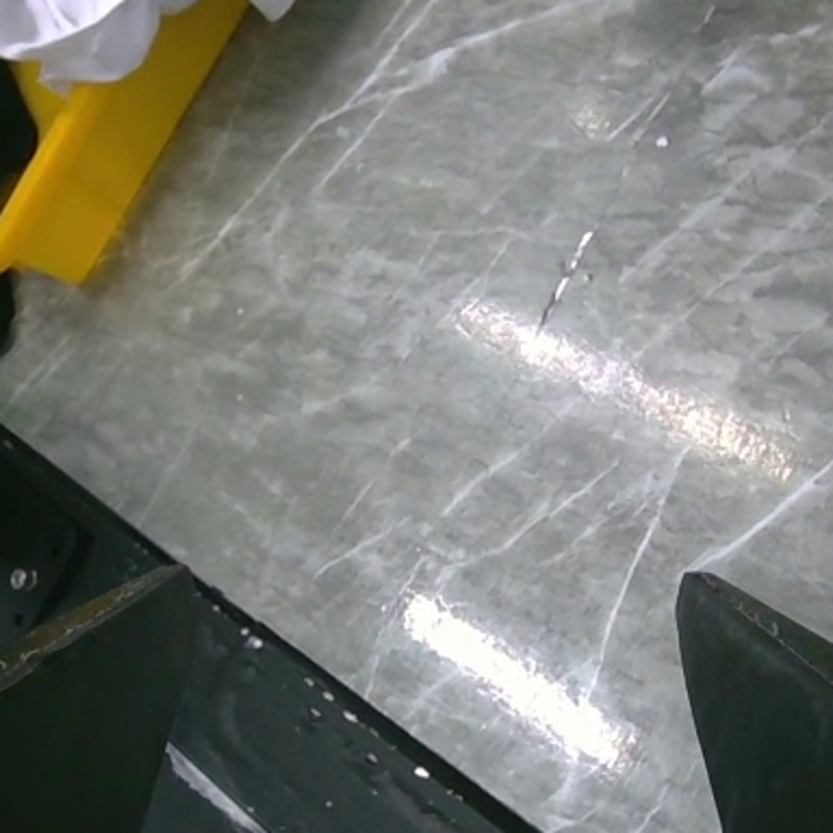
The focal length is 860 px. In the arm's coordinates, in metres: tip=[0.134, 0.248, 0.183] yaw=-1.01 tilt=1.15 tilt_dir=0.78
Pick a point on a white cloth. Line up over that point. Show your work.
White cloth: pixel (85, 24)
Going straight down, the gripper lands at: (668, 637)
Gap right in the image ≈ -0.204 m
Gap up in the image ≈ 0.251 m
Image right, in the arm's axes = (cos(yaw), sin(yaw)) = (cos(-1.01), sin(-1.01)) = (0.532, -0.847)
Image up, in the arm's axes = (-sin(yaw), cos(yaw)) = (0.847, 0.532)
Move = gap right × image right + gap up × image up = -0.204 × (0.532, -0.847) + 0.251 × (0.847, 0.532) = (0.104, 0.306) m
New position = tip + move = (0.134, 0.248) + (0.104, 0.306) = (0.238, 0.554) m
Distance to move = √(0.104² + 0.306²) = 0.323 m
Already lined up (within 0.02 m)? 0.323 ≥ 0.02, so no
